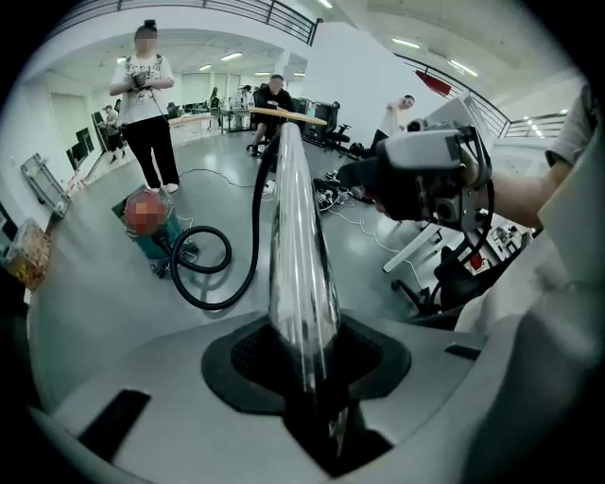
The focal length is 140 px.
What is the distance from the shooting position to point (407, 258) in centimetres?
135.0

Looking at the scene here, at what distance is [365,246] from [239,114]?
153.54 inches

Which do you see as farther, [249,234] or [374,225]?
[374,225]

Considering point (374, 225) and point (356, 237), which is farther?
point (374, 225)

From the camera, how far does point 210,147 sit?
79.75 inches

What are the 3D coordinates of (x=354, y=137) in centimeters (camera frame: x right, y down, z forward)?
(132.8, -261.5, 311.7)

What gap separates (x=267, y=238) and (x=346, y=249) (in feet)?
2.237

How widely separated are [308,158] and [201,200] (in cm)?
202.7

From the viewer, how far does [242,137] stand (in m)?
2.626

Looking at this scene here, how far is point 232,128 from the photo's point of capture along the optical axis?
9.137ft

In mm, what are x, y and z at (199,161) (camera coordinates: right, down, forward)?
(-1489, -1131, 1665)

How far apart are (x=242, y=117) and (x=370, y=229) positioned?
3.842 metres

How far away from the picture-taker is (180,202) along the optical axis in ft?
3.647

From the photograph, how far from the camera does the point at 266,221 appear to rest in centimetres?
120.8

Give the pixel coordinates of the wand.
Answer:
[301, 265]

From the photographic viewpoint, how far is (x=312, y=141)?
319.1cm

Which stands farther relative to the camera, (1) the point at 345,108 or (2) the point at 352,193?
(1) the point at 345,108

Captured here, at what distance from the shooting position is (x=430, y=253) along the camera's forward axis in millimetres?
1544
